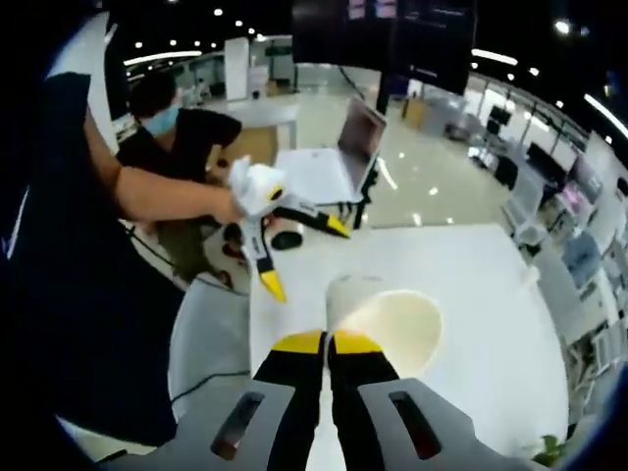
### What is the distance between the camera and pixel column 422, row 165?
Around 124.5 inches

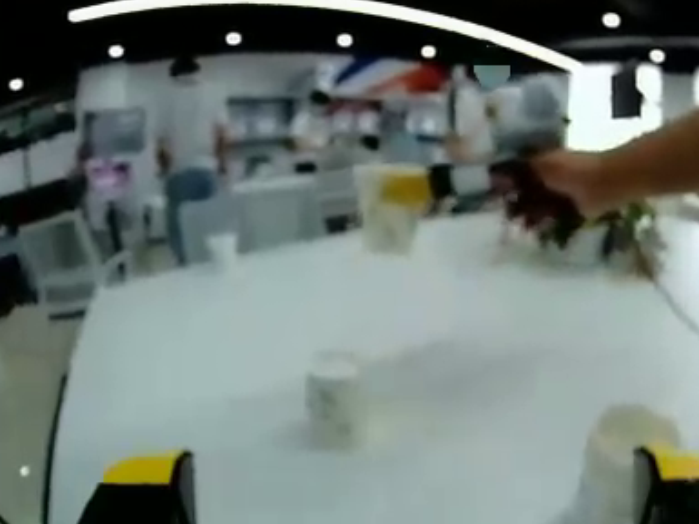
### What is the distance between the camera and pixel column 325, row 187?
Around 117.9 inches

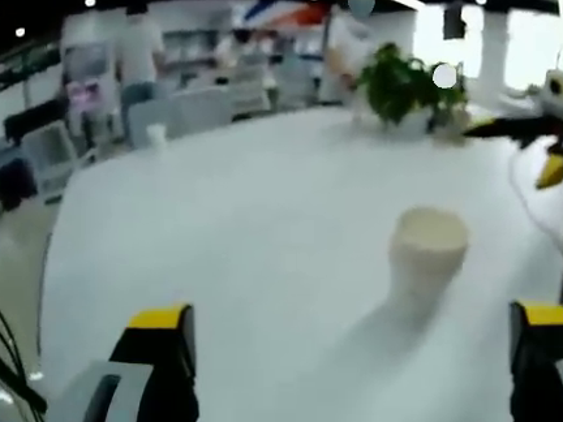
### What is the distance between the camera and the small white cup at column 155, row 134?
Around 33.4 inches

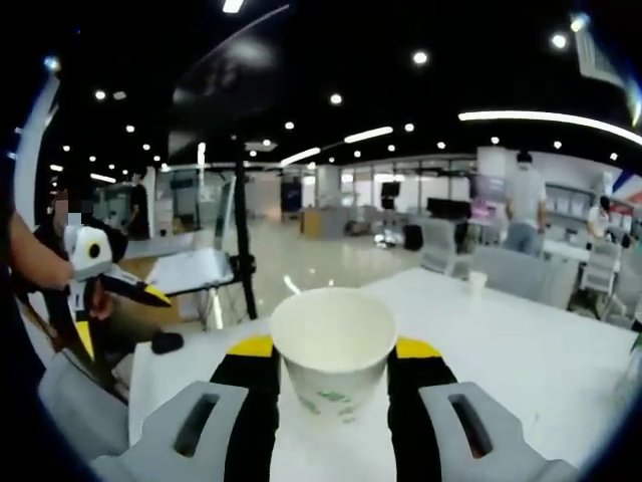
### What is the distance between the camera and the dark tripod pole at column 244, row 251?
Around 25.2 inches

